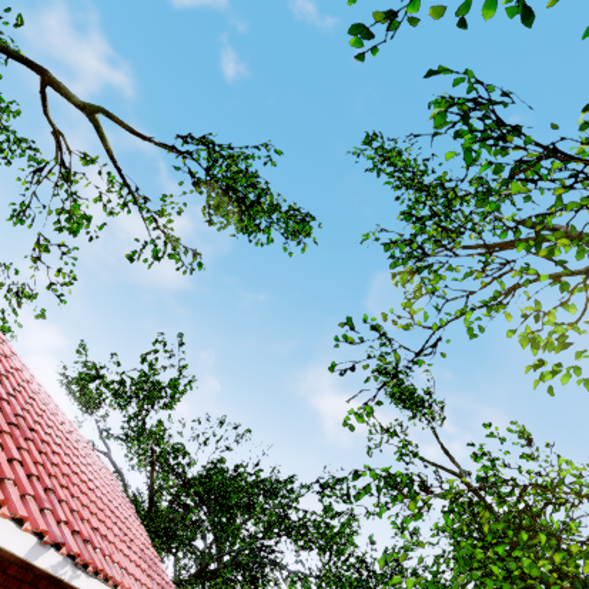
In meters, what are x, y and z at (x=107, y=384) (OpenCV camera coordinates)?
(-6.83, 3.20, 17.37)

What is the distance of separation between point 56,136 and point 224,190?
4.14 m

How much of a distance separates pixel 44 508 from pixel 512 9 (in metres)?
7.45

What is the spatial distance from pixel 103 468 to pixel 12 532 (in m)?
10.4

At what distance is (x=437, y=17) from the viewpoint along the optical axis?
2.60 m

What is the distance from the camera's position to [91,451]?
14827 mm

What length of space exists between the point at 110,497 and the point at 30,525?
796 cm

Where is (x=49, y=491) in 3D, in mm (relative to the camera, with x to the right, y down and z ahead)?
(-3591, 2851, 7097)

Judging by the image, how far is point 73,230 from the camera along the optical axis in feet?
40.6

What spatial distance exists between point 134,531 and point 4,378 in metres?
7.55

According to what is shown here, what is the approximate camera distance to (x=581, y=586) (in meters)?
4.47

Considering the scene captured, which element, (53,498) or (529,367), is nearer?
(529,367)

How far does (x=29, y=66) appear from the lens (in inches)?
415

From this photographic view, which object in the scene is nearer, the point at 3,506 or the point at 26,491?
the point at 3,506

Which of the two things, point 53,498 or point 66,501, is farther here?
point 66,501

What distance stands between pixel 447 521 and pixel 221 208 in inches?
371

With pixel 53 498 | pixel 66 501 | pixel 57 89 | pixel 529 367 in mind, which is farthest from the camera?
pixel 57 89

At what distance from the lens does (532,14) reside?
8.24 feet

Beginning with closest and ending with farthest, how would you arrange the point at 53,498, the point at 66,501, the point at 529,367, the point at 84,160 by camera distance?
the point at 529,367 → the point at 53,498 → the point at 66,501 → the point at 84,160

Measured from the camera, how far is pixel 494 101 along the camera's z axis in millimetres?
3666

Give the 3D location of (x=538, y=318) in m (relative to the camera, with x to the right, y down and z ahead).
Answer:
(2.71, 0.24, 4.97)

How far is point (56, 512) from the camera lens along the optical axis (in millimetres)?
6842

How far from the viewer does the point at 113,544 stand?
952 centimetres
